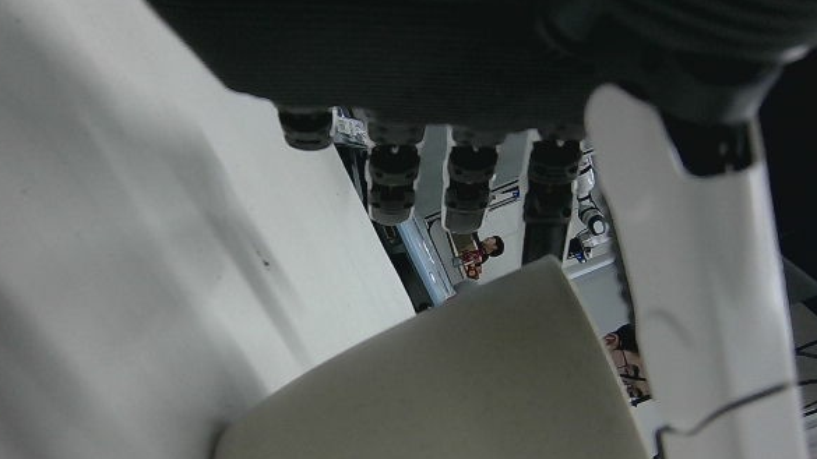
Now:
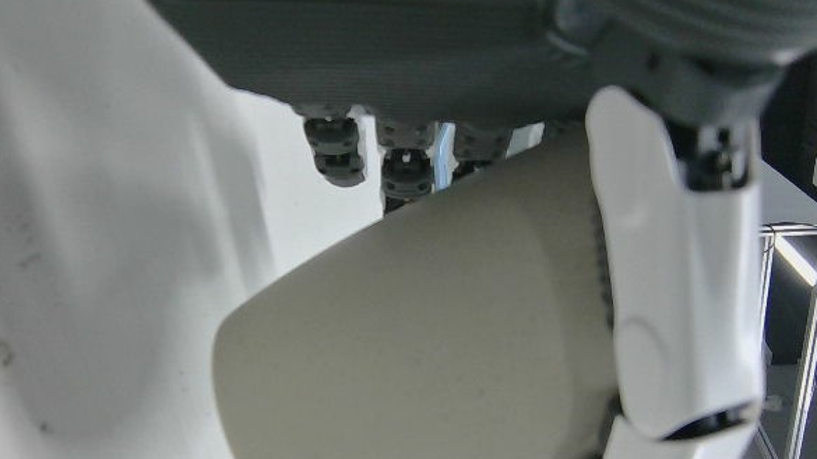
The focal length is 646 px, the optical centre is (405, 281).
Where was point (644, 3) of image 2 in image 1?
on the gripper
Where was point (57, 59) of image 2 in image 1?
[234, 376]
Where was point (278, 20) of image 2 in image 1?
on the gripper
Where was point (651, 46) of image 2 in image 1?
on the gripper
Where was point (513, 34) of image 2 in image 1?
on the gripper
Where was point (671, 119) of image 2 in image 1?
on the gripper
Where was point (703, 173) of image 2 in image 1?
on the gripper
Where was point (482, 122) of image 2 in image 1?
on the gripper
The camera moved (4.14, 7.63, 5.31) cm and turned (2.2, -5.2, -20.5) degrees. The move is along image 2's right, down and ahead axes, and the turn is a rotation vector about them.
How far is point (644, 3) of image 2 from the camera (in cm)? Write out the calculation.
Same point in image 1: it moves with the camera, so can't triangulate
Depth ≈ 6.2 cm
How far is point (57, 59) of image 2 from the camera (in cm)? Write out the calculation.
Same point in image 1: (234, 376)
Lens distortion: small
Without the rotation = (234, 376) rotated by (-2.2, 5.2, 20.5) degrees = (267, 344)
Disparity in y = 344 − 59 = 285 px
Pixels from centre = 344 − 281 = 63 px
Depth = (focal length × move down − pixels from centre × move ahead) / disparity = (646 × 7.63 − 63 × 5.31) / 285 = (4928.98 − 334.53) / 285 = 4594.45 / 285 = 16.1 cm
